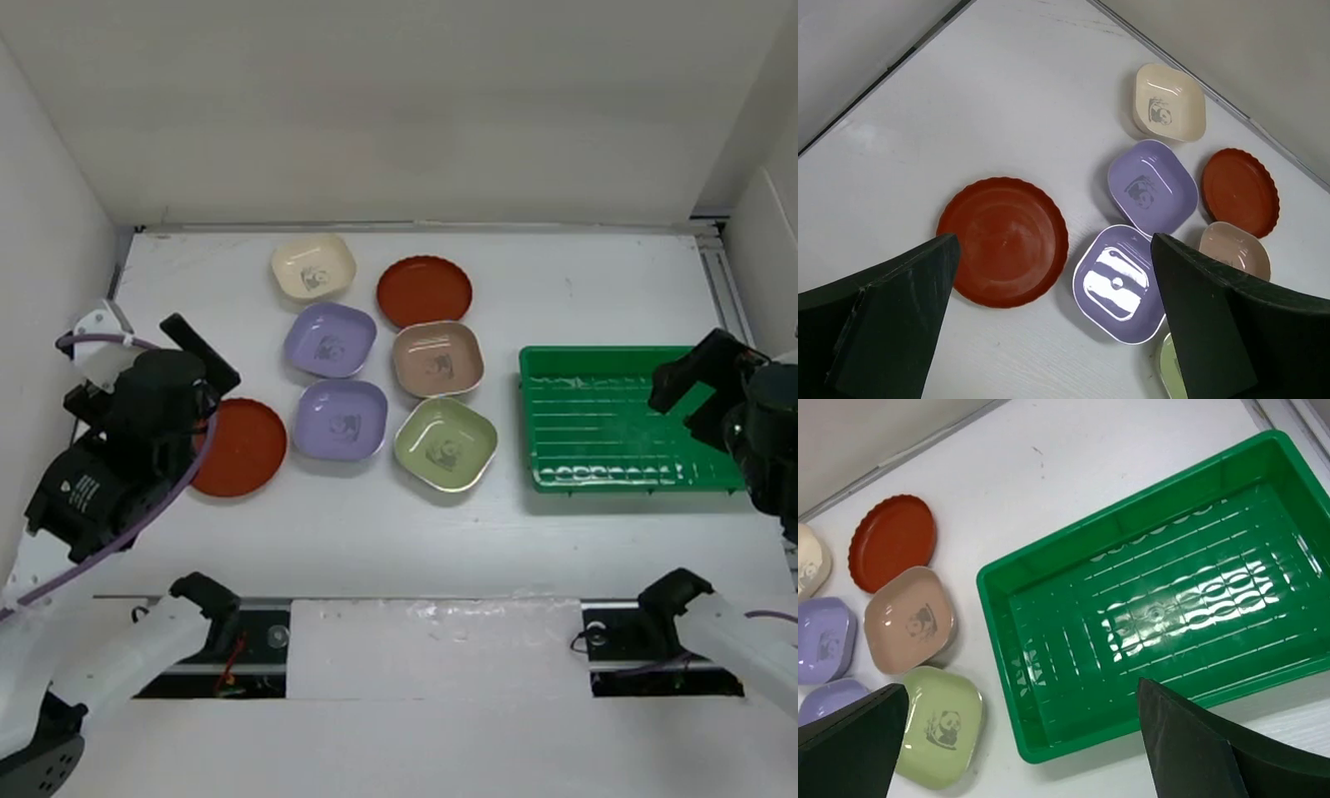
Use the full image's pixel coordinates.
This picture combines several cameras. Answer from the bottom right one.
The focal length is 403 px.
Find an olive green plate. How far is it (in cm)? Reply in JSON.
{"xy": [943, 721], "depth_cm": 54.1}
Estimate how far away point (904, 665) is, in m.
0.584
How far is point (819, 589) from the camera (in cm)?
69.9
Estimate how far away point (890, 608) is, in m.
0.606
